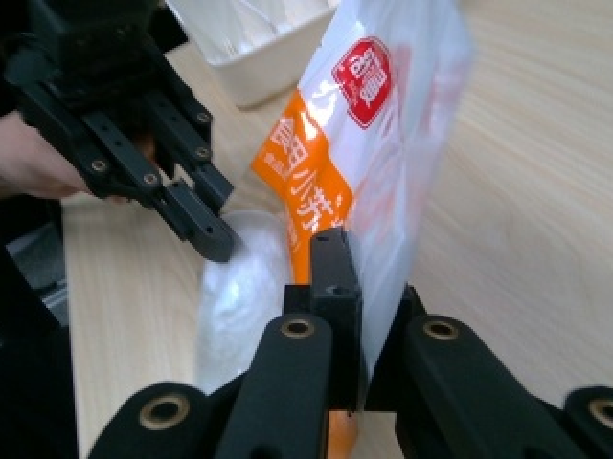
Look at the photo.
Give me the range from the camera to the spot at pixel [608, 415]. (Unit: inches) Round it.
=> 2 inches
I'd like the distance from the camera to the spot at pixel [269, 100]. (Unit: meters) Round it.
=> 0.37 meters
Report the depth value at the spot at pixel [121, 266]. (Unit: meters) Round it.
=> 0.29 meters
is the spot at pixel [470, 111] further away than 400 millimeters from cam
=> no
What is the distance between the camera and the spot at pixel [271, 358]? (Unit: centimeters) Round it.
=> 6 centimeters
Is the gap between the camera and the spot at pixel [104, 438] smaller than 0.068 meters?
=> yes
